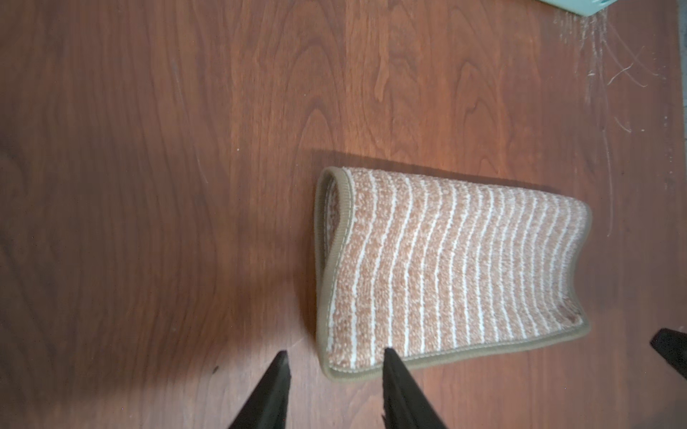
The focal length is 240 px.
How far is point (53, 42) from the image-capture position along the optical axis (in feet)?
0.332

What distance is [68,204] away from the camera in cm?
10.1

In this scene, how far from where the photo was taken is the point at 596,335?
250 mm

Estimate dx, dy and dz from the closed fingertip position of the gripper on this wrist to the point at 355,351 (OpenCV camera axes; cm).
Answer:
(0.9, 1.8, 3.9)

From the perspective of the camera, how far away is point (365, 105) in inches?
6.16

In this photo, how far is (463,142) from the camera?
188 mm

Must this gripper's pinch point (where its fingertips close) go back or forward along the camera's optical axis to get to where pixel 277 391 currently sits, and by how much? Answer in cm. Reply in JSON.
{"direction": "back", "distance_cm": 2.2}

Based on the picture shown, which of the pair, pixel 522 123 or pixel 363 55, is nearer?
pixel 363 55

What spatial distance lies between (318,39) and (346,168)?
0.077 m

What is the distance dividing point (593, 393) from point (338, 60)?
0.381m

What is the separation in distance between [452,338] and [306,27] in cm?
20.7

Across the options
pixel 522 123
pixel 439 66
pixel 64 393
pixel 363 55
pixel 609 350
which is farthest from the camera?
pixel 609 350

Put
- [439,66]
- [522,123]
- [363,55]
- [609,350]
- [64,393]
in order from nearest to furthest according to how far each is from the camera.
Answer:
[64,393] < [363,55] < [439,66] < [522,123] < [609,350]

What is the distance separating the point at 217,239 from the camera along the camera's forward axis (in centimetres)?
12.2

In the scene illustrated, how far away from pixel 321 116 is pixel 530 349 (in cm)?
25.1

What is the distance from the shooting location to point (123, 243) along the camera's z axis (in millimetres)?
108

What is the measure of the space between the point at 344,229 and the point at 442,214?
73mm

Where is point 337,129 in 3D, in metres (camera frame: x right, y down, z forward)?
(-0.001, -0.052, 0.148)

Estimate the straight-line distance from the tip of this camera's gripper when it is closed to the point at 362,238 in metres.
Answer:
0.060

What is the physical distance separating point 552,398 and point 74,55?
1.305 ft

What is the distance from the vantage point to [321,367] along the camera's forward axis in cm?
12.9

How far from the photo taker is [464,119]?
189 mm

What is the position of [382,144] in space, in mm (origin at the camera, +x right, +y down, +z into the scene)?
(29, -47, 160)

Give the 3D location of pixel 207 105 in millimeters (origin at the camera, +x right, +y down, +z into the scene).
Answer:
(-67, -54, 122)

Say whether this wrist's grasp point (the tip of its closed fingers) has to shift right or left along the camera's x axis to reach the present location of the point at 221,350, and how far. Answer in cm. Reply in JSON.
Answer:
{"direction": "left", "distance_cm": 5.9}

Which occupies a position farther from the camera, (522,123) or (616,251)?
(616,251)

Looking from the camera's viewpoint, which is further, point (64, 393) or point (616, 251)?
point (616, 251)
